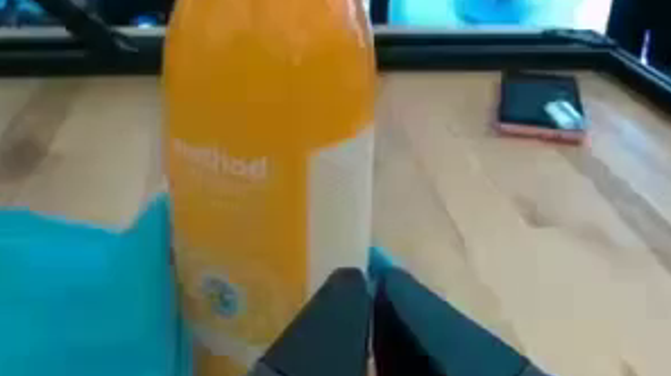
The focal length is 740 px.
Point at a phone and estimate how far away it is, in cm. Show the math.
Location: (538, 103)
Edges: (500, 99), (583, 111)
Apparent size = √((583 - 500)² + (111 - 99)²) = 84 px
True size ≈ 7.2 cm
Depth = focal length × true size / apparent size = 740 × 7.2 / 84 = 63.4 cm
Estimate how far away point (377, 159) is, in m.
0.556
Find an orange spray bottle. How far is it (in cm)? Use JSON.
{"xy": [270, 82], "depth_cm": 25.6}
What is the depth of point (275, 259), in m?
0.285
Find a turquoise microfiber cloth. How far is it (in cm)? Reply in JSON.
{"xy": [80, 354], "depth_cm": 33.7}
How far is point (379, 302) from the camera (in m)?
0.094
